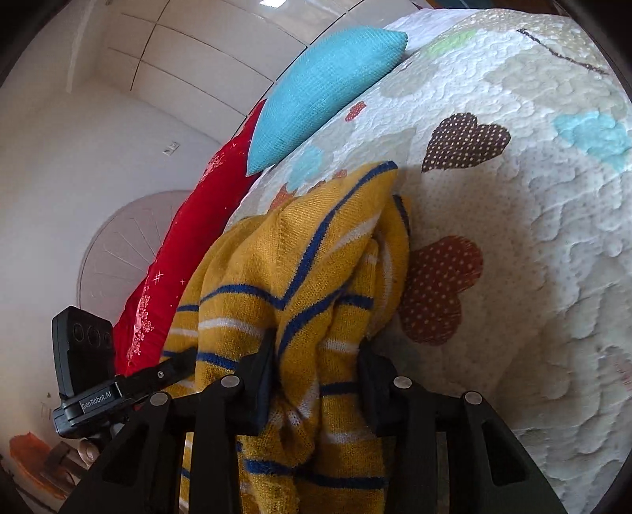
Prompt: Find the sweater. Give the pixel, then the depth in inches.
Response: 300,273, 4.2 in

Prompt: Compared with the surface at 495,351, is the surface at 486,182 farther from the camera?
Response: Yes

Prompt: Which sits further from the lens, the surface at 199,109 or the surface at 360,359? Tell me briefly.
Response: The surface at 199,109, I'd say.

